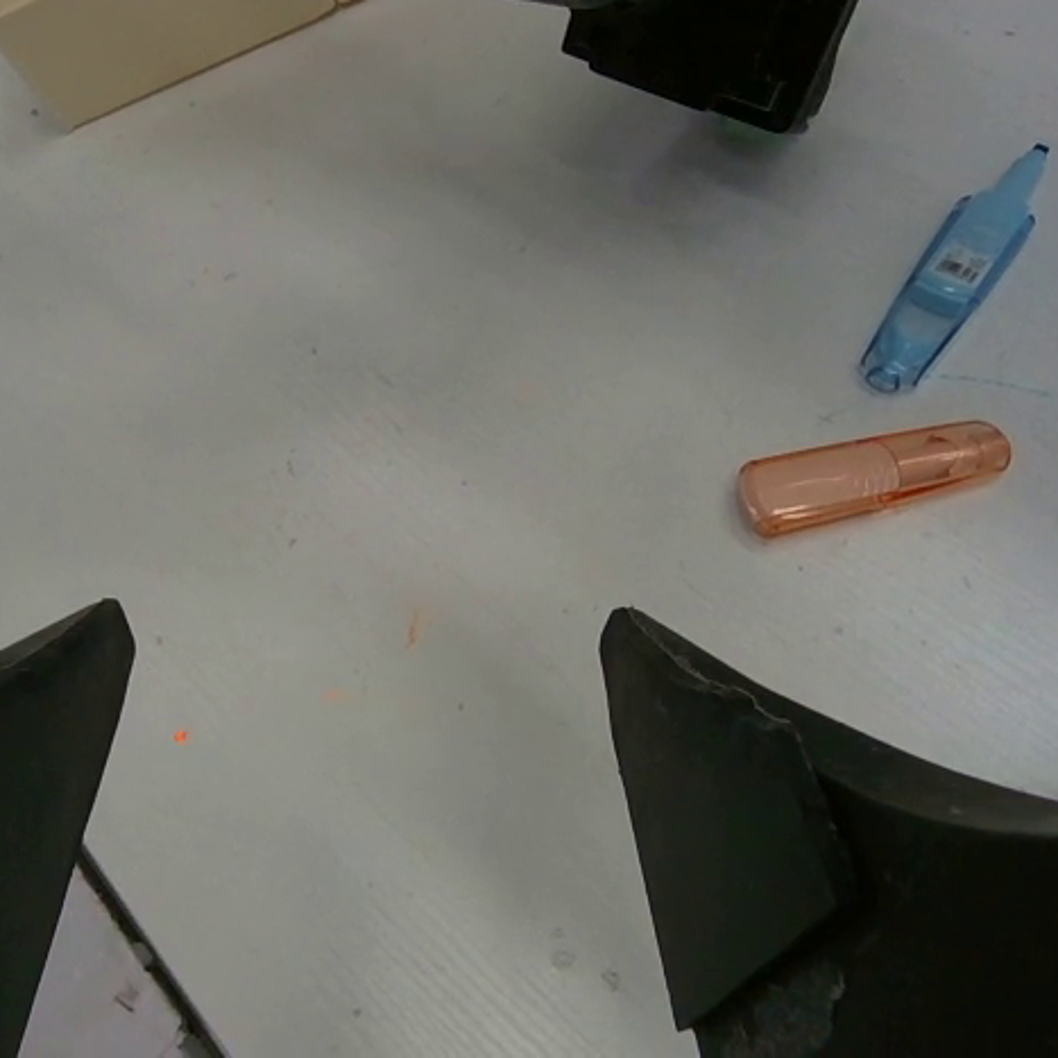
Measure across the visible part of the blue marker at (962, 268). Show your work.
True size ≈ 2.5 cm
Edges: (931, 248), (993, 289)
Apparent size = √((993 − 931)² + (289 − 248)²) = 74 px
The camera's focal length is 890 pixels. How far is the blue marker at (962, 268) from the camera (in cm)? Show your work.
Depth = focal length × true size / apparent size = 890 × 2.5 / 74 = 30.1 cm
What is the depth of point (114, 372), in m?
0.415
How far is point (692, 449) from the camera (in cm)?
32.5
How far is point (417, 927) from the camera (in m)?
0.287
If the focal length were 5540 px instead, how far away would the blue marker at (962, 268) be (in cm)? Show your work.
Depth = focal length × true size / apparent size = 5540 × 2.5 / 74 = 187.2 cm
